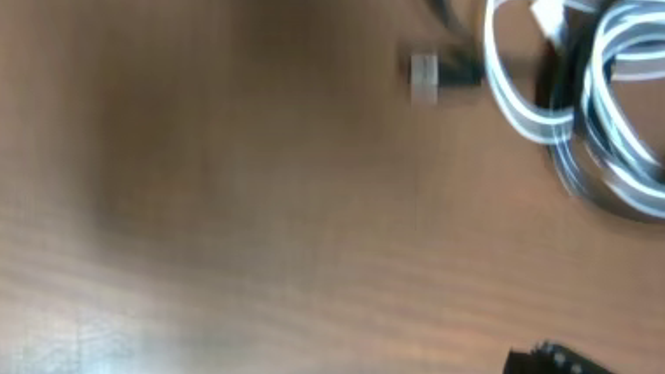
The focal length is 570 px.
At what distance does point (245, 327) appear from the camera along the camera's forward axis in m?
0.23

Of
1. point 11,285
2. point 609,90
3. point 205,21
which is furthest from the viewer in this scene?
point 609,90

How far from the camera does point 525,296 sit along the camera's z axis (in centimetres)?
26.5

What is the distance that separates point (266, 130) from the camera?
23.8cm

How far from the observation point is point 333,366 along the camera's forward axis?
0.788 feet

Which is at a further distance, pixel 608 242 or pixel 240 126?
pixel 608 242

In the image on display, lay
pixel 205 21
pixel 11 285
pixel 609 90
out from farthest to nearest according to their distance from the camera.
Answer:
pixel 609 90, pixel 205 21, pixel 11 285

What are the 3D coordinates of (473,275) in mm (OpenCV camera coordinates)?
(60, 38, 259)

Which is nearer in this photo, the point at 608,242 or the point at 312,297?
the point at 312,297

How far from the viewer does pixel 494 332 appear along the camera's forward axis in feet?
0.85

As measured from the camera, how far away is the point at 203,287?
228 mm

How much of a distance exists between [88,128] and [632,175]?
23.9 centimetres

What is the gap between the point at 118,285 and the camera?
0.716ft

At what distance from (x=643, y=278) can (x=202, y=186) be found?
0.20 meters

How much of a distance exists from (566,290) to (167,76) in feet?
0.65

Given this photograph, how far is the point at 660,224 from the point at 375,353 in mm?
147

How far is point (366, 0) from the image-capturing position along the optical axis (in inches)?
9.94

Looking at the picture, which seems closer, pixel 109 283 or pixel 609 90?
pixel 109 283

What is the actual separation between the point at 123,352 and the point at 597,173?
223 millimetres

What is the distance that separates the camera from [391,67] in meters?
0.25

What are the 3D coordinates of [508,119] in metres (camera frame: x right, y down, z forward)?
(0.077, -0.030, 0.267)

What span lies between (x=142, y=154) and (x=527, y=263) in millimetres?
174

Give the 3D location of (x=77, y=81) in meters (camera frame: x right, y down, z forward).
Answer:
(-0.103, -0.043, 0.218)
